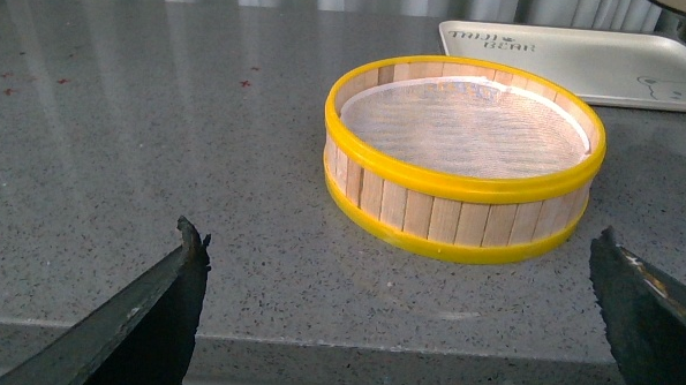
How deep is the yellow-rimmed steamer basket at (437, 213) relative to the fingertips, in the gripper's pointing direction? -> 6in
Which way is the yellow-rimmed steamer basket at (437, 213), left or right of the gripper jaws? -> right
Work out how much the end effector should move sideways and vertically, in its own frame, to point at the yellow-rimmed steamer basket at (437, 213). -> right by 2in / down by 4in
